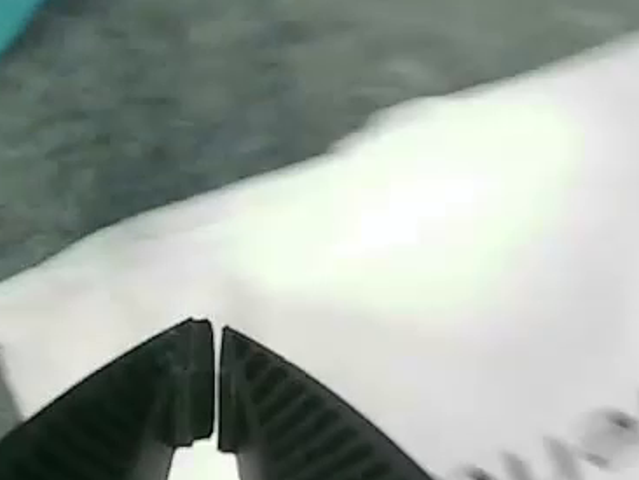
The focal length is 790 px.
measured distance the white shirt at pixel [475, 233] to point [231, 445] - 7.9 centimeters
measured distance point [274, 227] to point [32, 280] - 5.4 centimeters
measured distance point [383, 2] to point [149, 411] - 9.2 centimeters
